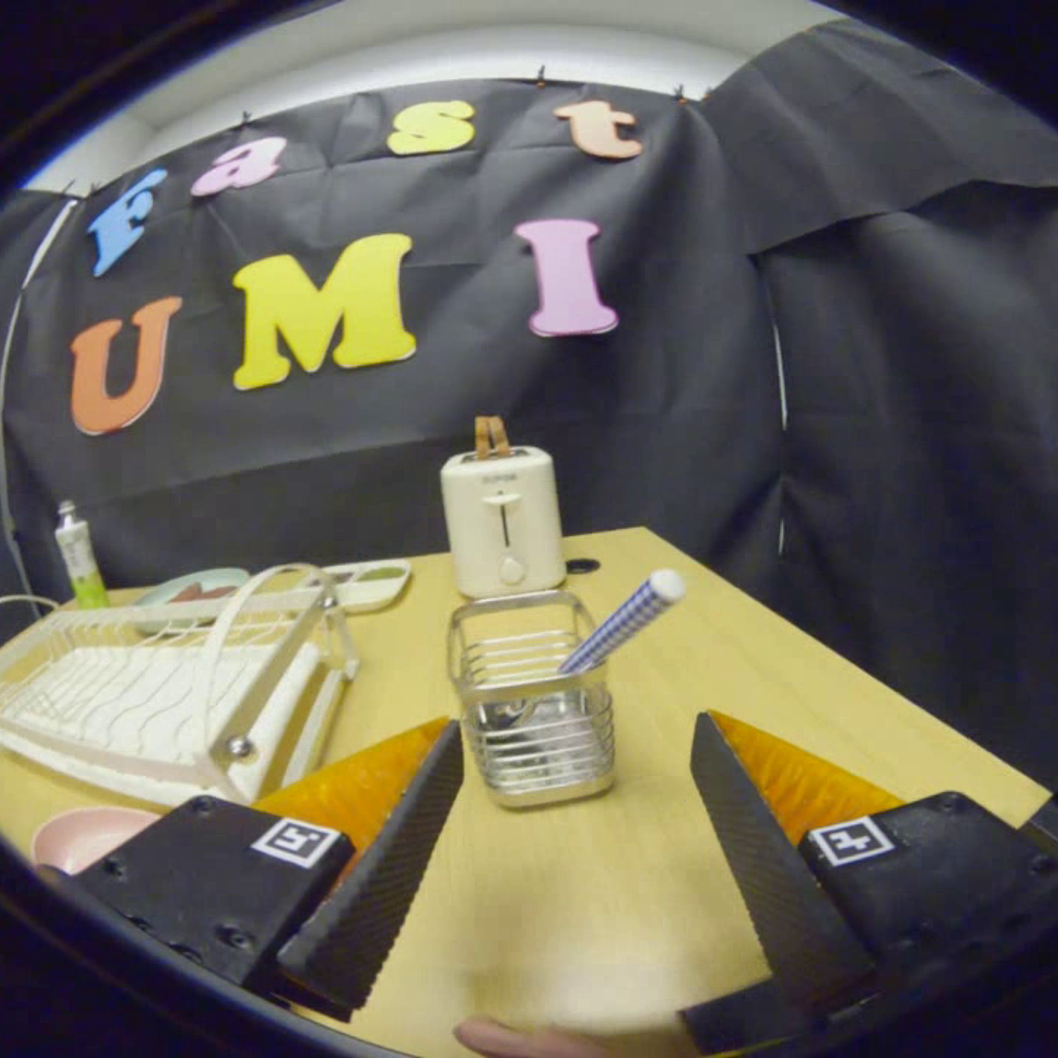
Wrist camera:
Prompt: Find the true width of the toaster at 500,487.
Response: I'd estimate 117 mm.

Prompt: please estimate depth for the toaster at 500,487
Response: Its depth is about 464 mm.

